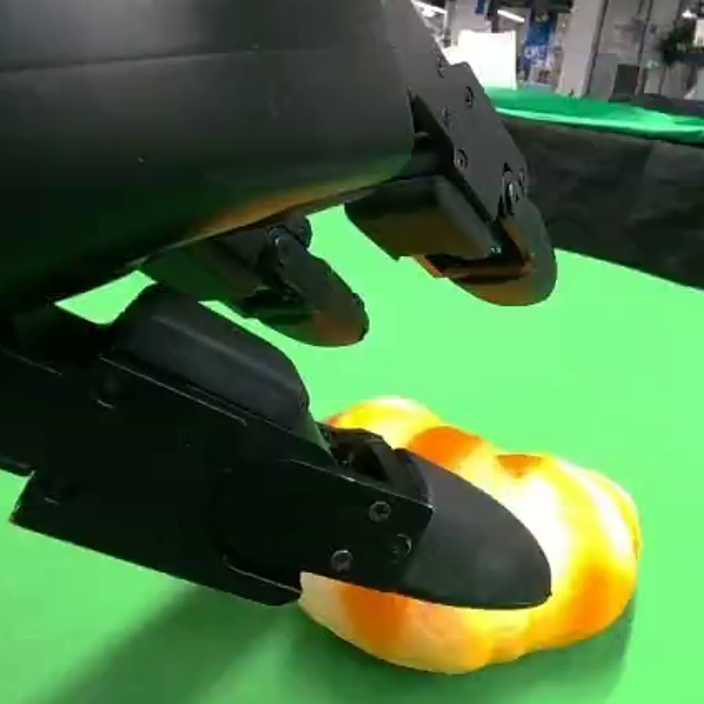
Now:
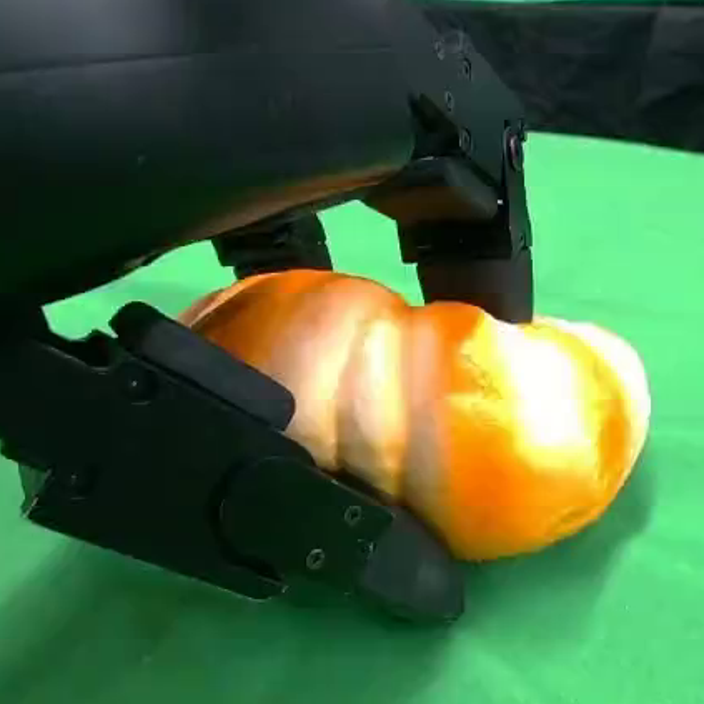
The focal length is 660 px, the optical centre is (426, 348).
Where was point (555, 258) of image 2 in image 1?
[558, 372]
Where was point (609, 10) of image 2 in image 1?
[611, 138]
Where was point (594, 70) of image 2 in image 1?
[592, 187]
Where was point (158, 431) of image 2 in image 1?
on the gripper
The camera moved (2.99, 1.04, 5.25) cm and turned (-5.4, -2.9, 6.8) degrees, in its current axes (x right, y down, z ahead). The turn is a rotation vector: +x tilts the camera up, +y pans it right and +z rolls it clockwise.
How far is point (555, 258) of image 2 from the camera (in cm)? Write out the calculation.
Match in image 1: (558, 372)
Lens distortion: small
With the camera's turn undone = (558, 372) rotated by (5.4, 2.9, -6.8) degrees = (592, 292)
Shift in x = 592 - 555 = 37 px
Pixels from centre = 592 - 426 = 166 px
Depth = (focal length × move right - pixels from centre × move ahead) / shift = (660 × 2.99 - 166 × 5.25) / 37 = (1973.4 - 871.5) / 37 = 1101.9 / 37 = 29.8 cm
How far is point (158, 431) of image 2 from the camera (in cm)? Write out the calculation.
Match in image 1: it moves with the camera, so can't triangulate
Depth by eye ≈ 8.0 cm
